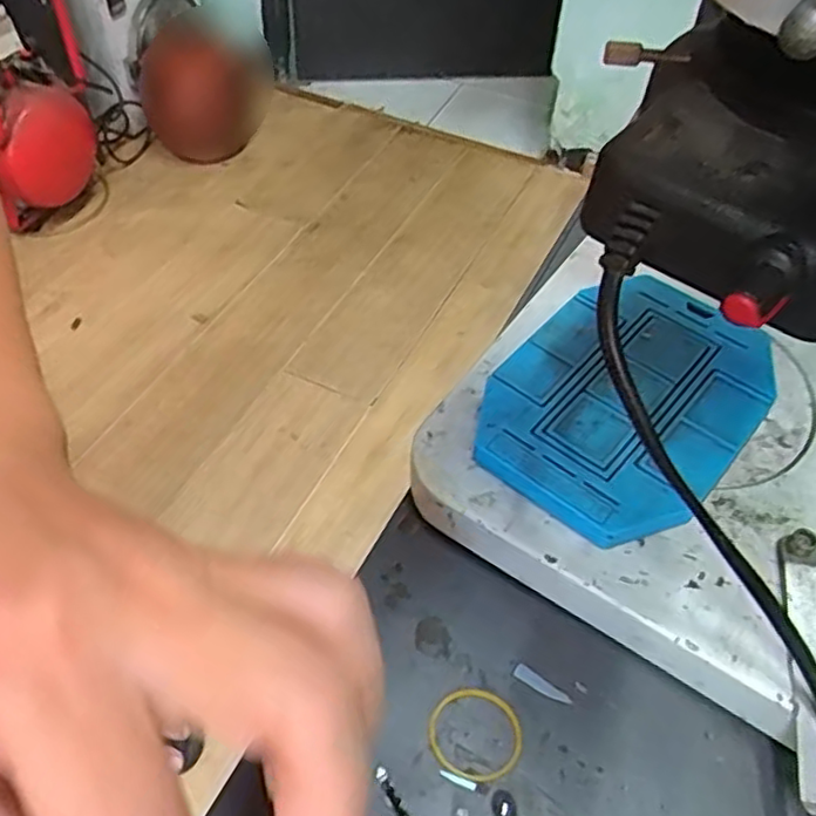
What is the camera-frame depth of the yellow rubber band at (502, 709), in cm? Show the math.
Opposite edges: (476, 687), (476, 784)
True size across the view ≈ 3.0 cm
Size in the image = 784 − 687 = 97 px
Focal length ≈ 740 px
Depth = focal length × true size / size in the image = 740 × 3.0 / 97 = 22.9 cm
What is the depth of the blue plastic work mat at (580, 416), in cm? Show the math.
Opposite edges: (701, 301), (551, 517)
True size across the view ≈ 9.9 cm
Size in the image = √((701 − 551)² + (517 − 301)²) = 263 px
Depth = focal length × true size / size in the image = 740 × 9.9 / 263 = 27.9 cm
